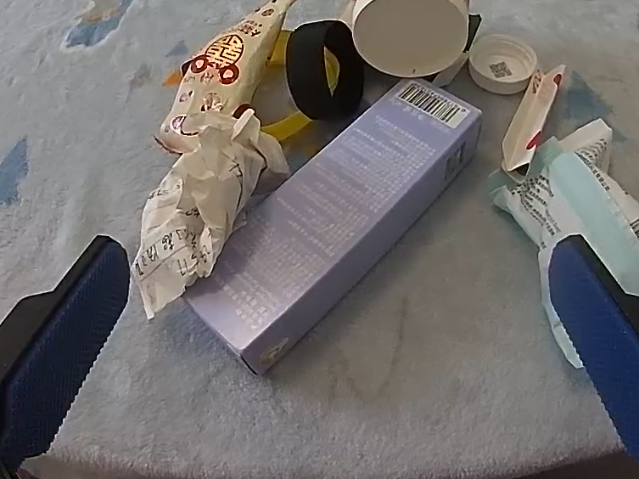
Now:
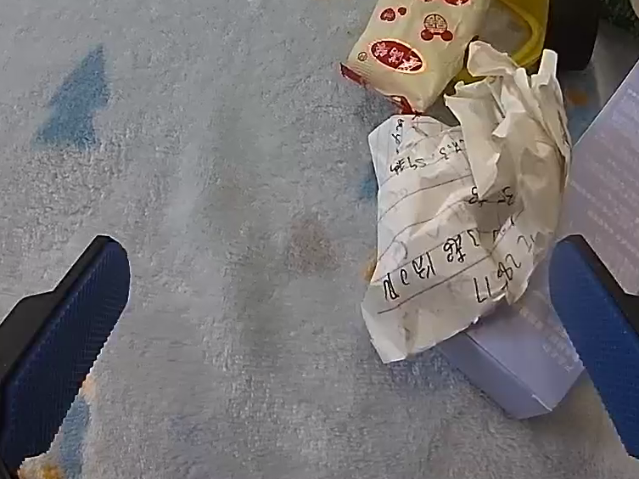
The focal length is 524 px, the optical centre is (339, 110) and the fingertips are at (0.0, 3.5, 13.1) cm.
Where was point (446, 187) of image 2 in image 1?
[174, 205]
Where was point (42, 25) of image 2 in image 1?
out of view
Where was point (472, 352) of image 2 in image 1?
[196, 315]
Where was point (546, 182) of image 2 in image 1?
[208, 195]
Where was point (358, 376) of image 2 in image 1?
[152, 342]
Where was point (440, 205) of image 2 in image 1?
[167, 217]
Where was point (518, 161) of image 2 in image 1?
[186, 183]
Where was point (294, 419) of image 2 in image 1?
[111, 369]
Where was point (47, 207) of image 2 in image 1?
out of view
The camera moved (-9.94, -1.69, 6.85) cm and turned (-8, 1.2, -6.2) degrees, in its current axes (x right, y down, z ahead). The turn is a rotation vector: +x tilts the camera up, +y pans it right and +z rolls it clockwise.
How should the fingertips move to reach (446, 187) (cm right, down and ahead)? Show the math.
Same point in image 1: (174, 205)
Lens distortion: small
Without the rotation = (174, 205) rotated by (8, -1.2, 6.2) degrees = (159, 113)
Shift in x = 159 - 446 = -287 px
Pixels from centre = 159 - 339 = -180 px
Depth = (focal length × move right - pixels from centre × move ahead) / shift = (524 × (-9.94) - (-180) × 6.85) / (-287) = (-5208.56 - (-1233)) / (-287) = -3975.56 / (-287) = 13.9 cm
Right of the camera = (x - centre x) × depth / focal length = (446 - 339) × 13.9 / 524 = 2.8 cm
Down from the camera = (y - centre y) × depth / focal length = (187 - 110) × 13.9 / 524 = 2.0 cm
Offset = (right, down, depth) - fingertips = (2.8, 2.0, 13.9) - (0.0, 3.5, 13.1) = (2.8, -1.5, 0.8) cm
Between the fingers? maybe
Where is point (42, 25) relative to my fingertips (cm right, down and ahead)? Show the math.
Same point in image 1: out of view, so can't triangulate
Depth ≈ 22.6 cm
Right of the camera ≈ -14.7 cm
Down from the camera ≈ -4.2 cm
Offset = (right, down, depth) - fingertips = (-14.7, -4.2, 22.6) - (0.0, 3.5, 13.1) = (-14.7, -7.7, 9.5) cm
Between the fingers? no
